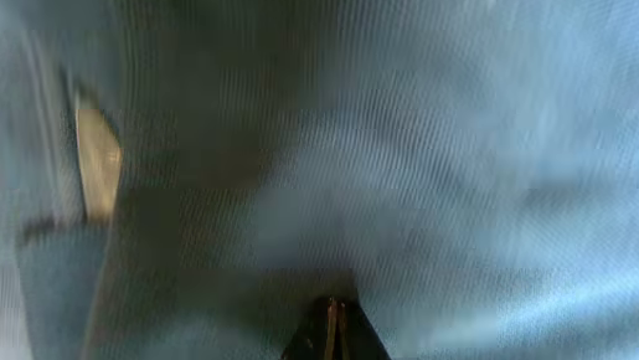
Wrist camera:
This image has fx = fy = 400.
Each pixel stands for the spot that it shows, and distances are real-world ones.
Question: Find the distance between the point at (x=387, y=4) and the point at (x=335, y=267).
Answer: The distance from the point at (x=387, y=4) to the point at (x=335, y=267) is 2.7 inches.

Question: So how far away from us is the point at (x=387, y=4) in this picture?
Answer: Looking through the camera, the point at (x=387, y=4) is about 3.4 inches away.

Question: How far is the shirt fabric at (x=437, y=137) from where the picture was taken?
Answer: The shirt fabric at (x=437, y=137) is at a depth of 3.8 inches.

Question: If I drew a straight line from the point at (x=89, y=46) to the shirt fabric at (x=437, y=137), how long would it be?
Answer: The shirt fabric at (x=437, y=137) lies at a distance from the point at (x=89, y=46) of about 3.3 inches.

